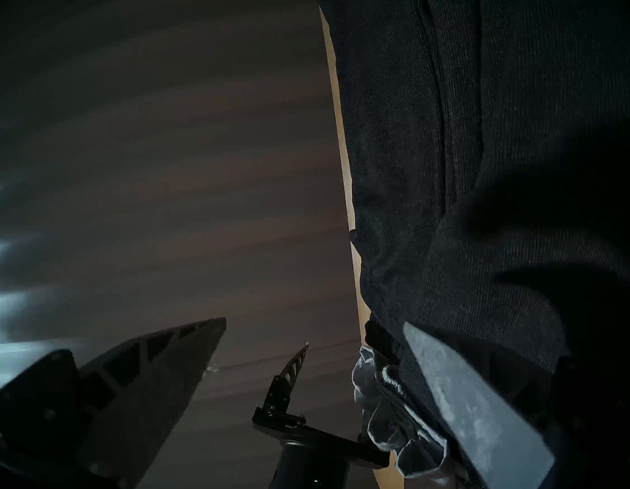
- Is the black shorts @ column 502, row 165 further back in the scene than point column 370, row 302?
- No.
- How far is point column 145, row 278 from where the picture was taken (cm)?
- 92.1 centimeters.
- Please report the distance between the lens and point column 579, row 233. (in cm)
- 8.5 centimeters.
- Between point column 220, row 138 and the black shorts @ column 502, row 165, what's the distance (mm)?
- 884 millimeters.
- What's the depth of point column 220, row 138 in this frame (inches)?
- 33.2 inches.
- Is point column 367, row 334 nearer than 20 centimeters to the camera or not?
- No.
